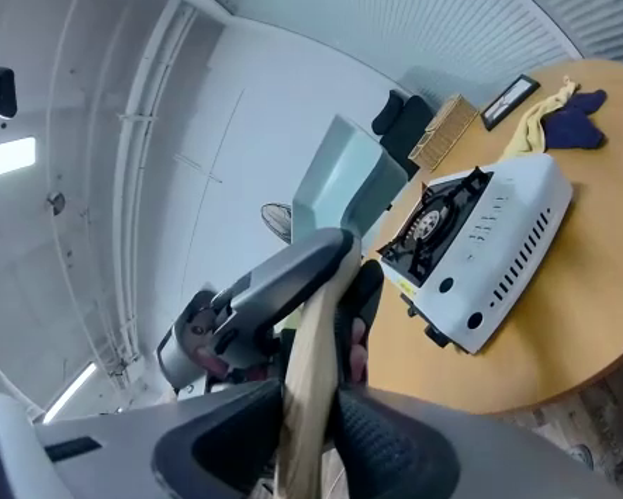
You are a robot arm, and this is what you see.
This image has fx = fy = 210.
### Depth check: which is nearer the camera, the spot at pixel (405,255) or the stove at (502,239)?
the stove at (502,239)

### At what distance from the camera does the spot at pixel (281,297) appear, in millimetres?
The camera is 117 mm from the spot at pixel (281,297).

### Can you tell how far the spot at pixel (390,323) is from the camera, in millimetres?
431 mm, roughly.

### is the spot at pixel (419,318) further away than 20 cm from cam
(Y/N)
Y.

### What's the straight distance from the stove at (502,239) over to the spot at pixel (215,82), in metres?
I get 2.187 m.

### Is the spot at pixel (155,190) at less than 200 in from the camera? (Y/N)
Y.

